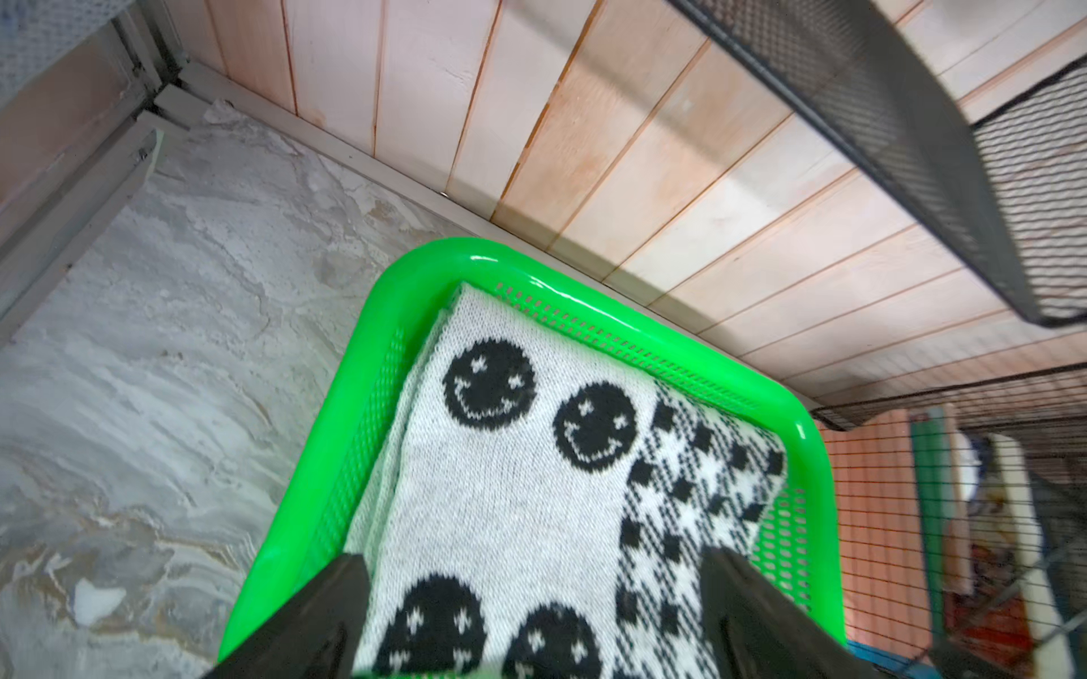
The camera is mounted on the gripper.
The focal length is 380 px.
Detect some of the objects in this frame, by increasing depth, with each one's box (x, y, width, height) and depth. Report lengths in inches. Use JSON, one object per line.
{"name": "white knitted cloth", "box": [345, 286, 440, 393], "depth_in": 9.8}
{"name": "green plastic basket", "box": [220, 238, 625, 421], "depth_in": 11.5}

